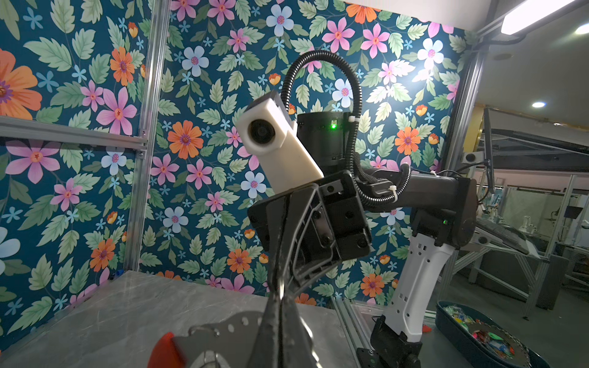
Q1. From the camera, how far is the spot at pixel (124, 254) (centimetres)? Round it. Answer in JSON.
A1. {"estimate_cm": 70}

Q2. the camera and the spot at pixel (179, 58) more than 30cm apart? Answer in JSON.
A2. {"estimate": true}

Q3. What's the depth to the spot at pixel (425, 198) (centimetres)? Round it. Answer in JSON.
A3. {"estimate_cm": 35}

